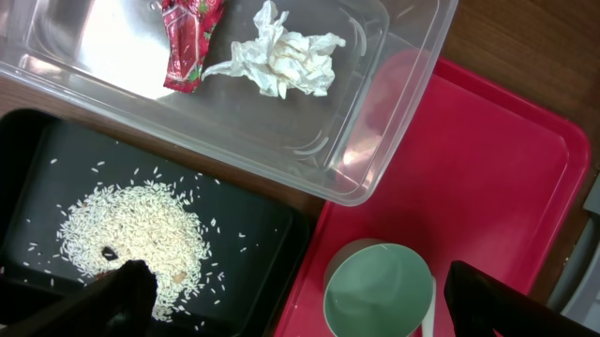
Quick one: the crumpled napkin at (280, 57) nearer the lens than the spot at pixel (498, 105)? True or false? true
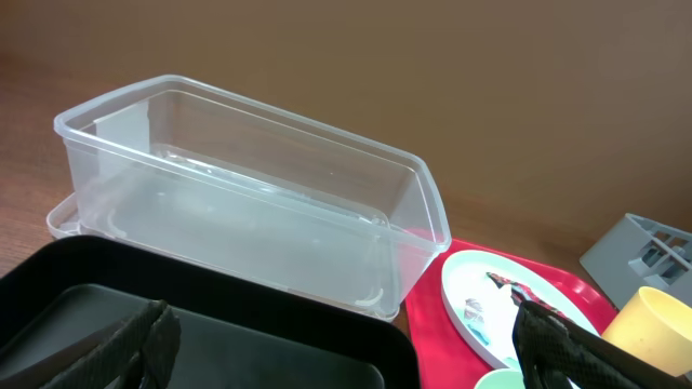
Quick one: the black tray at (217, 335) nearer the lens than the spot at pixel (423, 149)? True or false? true
